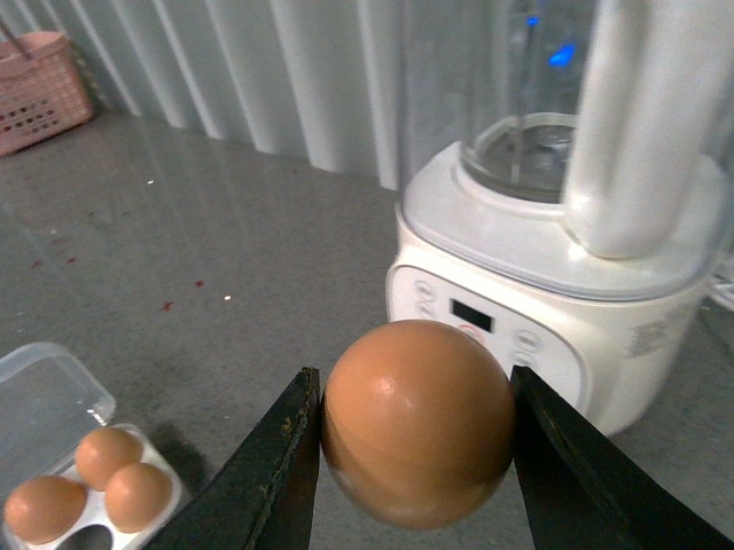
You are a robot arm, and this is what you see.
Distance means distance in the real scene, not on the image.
The vector from the point at 169,499 to the point at 642,519 has a length of 33 cm.
When the point at 642,519 and the point at 169,499 are compared by distance to the camera, the closer is the point at 642,519.
The distance of the point at 595,173 from the point at 376,22 is about 38 cm.
From the viewpoint of this photo, the point at 376,22 is 50 cm away.
In camera coordinates, the point at 131,520 has a depth of 30 cm.
Judging by eye, the point at 521,343 is 26 cm from the camera.
